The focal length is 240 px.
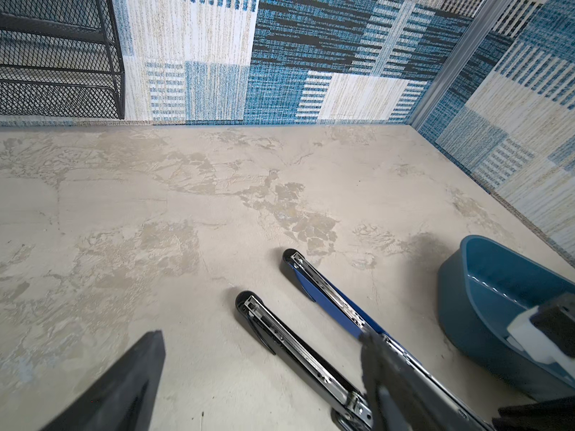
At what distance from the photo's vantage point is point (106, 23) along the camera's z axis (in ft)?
1.050

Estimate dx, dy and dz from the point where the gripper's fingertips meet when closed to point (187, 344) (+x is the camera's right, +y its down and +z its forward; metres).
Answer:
(-0.093, 0.077, 0.149)

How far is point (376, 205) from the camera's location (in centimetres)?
48.1

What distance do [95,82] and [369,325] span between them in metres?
0.519

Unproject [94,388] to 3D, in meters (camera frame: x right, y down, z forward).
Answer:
(-0.055, 0.046, 0.065)

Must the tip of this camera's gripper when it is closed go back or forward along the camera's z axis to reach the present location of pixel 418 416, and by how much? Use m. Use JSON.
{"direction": "back", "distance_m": 0.026}

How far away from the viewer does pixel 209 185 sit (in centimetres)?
38.6

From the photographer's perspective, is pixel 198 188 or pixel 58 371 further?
pixel 198 188

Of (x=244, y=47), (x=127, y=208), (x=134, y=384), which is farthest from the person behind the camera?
(x=244, y=47)

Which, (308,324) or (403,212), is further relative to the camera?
(403,212)

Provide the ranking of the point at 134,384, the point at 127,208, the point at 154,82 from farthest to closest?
the point at 154,82 → the point at 127,208 → the point at 134,384

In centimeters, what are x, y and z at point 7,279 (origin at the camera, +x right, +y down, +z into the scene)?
(-29.6, 6.4, 22.4)

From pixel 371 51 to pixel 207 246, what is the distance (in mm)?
568

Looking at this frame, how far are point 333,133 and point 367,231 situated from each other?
0.286 metres

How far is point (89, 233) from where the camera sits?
0.279 meters

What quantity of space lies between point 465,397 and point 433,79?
0.732m

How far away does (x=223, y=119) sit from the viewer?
20.95 inches

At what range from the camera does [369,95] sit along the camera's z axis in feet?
2.208

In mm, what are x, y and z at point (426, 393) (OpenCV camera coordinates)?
(34, 42, 66)

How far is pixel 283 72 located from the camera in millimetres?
522

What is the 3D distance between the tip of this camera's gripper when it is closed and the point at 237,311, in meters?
0.200

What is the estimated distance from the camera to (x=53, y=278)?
0.781 feet

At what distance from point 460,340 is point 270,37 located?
0.545 meters

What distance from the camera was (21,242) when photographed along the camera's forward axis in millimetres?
248

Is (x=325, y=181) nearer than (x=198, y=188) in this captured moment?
No

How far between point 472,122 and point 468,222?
32.0cm

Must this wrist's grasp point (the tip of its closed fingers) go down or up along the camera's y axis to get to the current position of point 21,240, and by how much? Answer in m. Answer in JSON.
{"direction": "up", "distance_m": 0.020}
